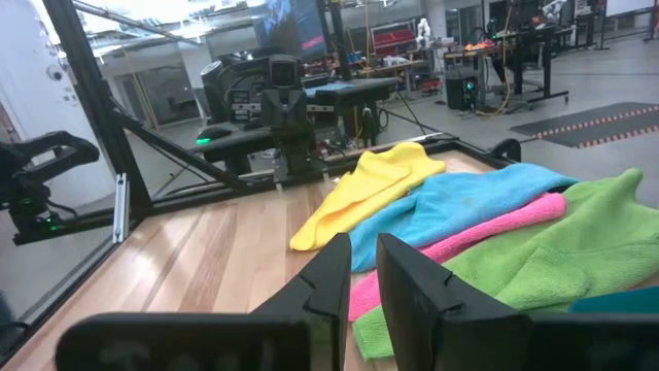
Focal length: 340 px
Operator: Would the pink towel near (x=548, y=207) have to move leftward in the picture to reach its centre?
Robot: yes
Operator: Hit the green towel near (x=552, y=263) sideways toward the nearest side edge of the frame. Which way is that, right or left?
Robot: right
Operator: Which half of the picture would contain the part of the green towel near (x=552, y=263), left or right, after a flip that keeps the top and bottom edges where they are?
Robot: left
